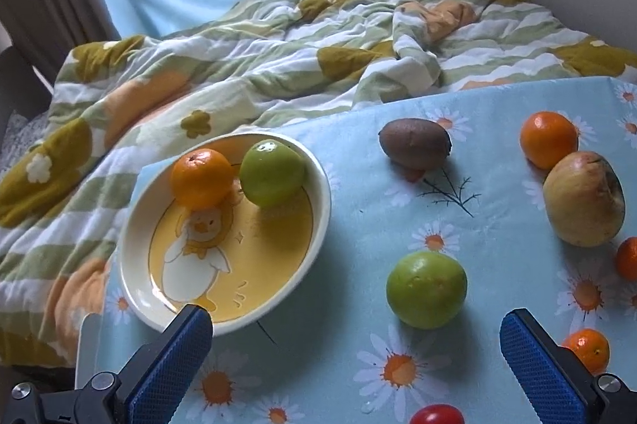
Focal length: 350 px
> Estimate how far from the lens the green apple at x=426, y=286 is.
194 mm
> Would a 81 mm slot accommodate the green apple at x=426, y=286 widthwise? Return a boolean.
true
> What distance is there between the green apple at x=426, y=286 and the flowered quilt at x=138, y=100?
800 mm
